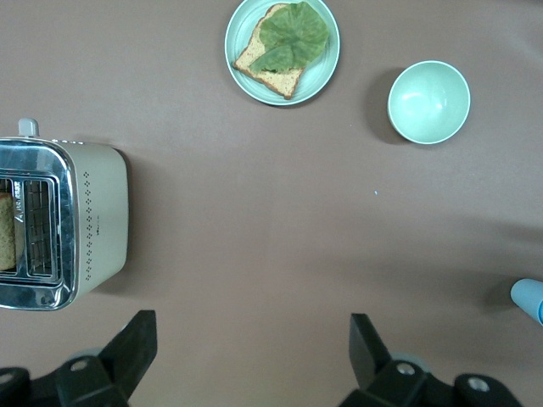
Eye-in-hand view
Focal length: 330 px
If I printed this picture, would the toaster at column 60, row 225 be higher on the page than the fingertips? yes
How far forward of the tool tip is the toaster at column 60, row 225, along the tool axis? 29.5 cm
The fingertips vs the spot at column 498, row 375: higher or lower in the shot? higher
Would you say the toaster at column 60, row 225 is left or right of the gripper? left
